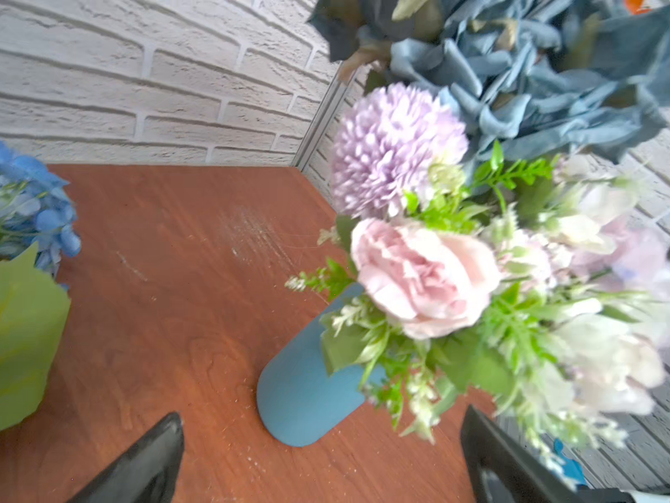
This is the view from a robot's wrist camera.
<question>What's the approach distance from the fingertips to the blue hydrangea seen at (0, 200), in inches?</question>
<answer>7.5 inches.</answer>
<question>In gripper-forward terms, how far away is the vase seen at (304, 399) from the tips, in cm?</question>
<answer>Around 12.6 centimeters to go.</answer>
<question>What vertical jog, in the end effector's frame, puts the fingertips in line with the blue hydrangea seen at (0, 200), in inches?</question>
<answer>It's 0.9 inches up.</answer>
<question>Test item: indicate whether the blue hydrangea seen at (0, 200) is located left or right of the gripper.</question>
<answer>Left, that's it.</answer>
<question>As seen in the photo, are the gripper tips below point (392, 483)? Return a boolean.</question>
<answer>False.</answer>
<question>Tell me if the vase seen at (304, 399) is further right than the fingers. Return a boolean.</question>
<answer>False</answer>
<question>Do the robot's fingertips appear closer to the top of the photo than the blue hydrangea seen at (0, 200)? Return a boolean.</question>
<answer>False.</answer>
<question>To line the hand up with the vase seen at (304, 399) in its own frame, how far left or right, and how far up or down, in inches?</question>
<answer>You'd move 0.7 inches left and 5.7 inches down.</answer>
